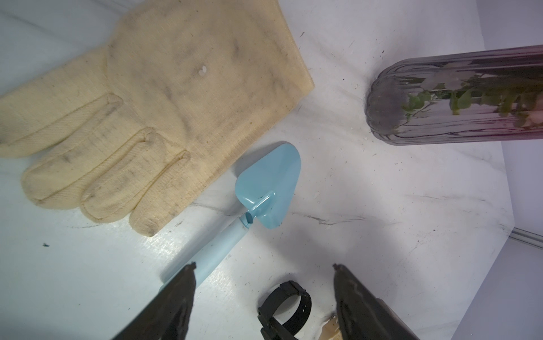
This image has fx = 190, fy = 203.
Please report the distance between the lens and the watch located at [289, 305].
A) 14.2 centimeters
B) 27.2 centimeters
B) 27.2 centimeters
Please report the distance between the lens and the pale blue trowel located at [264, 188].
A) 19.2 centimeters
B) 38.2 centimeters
A) 19.2 centimeters
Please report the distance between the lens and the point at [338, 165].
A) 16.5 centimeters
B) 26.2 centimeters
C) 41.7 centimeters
B) 26.2 centimeters
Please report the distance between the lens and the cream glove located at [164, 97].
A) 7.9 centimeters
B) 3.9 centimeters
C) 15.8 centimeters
C) 15.8 centimeters
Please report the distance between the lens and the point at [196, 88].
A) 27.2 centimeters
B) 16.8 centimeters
B) 16.8 centimeters
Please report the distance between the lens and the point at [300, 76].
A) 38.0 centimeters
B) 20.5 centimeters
B) 20.5 centimeters
